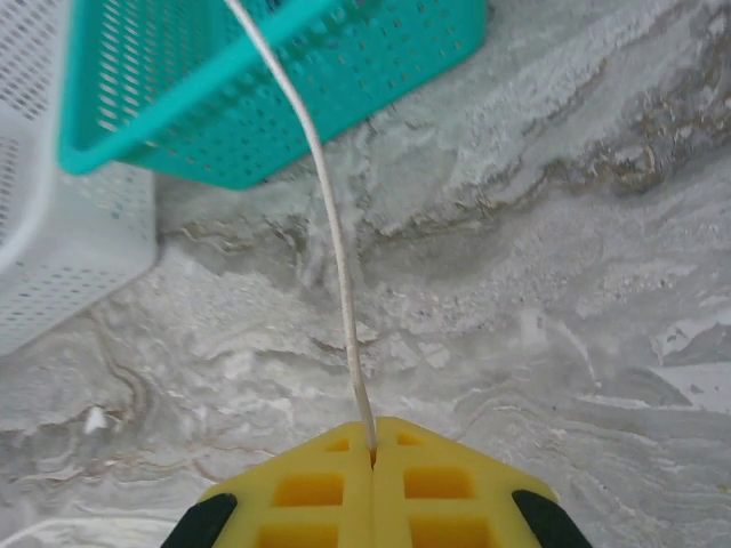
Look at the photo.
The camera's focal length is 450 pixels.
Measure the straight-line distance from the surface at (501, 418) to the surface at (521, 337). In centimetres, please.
Somewhere around 3.7 centimetres.
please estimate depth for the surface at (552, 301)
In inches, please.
I'd estimate 7.8 inches.
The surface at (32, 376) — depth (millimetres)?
About 368 millimetres from the camera.
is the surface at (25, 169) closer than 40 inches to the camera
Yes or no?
Yes
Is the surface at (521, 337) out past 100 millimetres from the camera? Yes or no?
Yes
